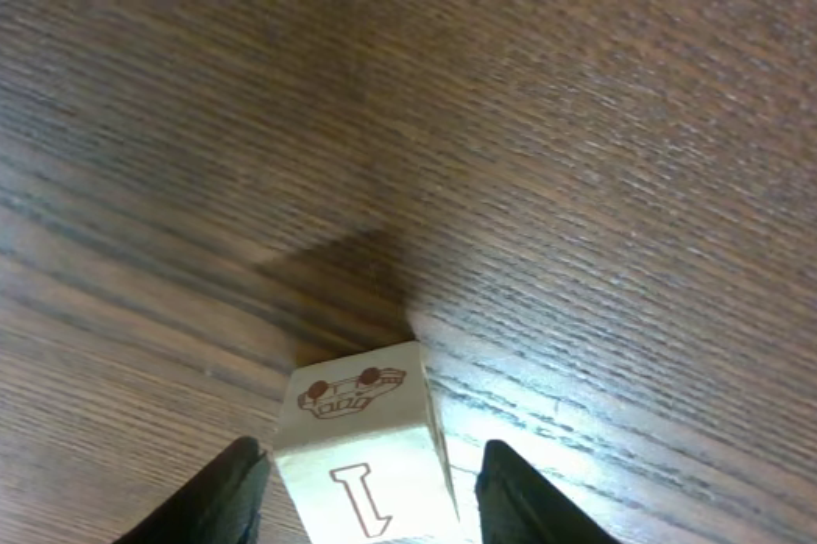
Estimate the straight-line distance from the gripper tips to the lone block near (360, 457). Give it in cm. 0.4 cm from the fingertips.
